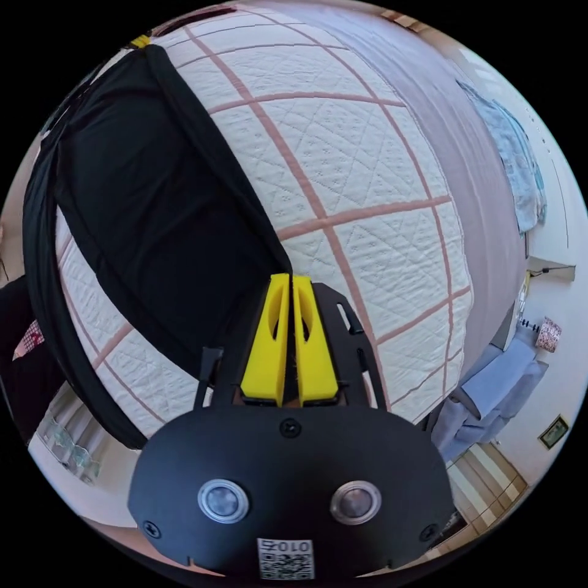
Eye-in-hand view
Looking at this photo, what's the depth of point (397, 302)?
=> Close to 21.4 centimetres.
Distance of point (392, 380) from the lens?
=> 25.7 centimetres, roughly.
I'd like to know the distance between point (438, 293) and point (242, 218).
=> They're about 30.7 centimetres apart.
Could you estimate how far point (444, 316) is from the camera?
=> About 24.5 centimetres.
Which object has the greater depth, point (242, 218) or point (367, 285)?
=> Point (367, 285) is the more distant one.
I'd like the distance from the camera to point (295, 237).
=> Around 17.0 centimetres.
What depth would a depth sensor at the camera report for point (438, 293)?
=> I'd say 22.6 centimetres.
